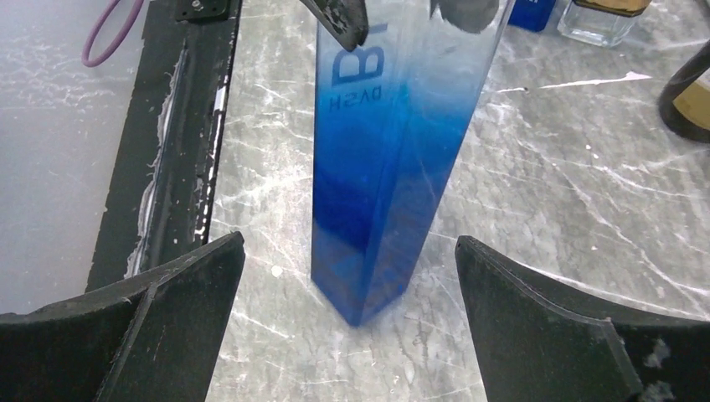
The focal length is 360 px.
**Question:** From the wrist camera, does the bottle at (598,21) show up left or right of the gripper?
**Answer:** right

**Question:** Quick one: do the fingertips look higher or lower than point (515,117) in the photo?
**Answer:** lower

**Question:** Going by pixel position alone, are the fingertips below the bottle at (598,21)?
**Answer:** yes

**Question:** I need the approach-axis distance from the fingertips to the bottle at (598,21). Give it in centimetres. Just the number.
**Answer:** 26.9

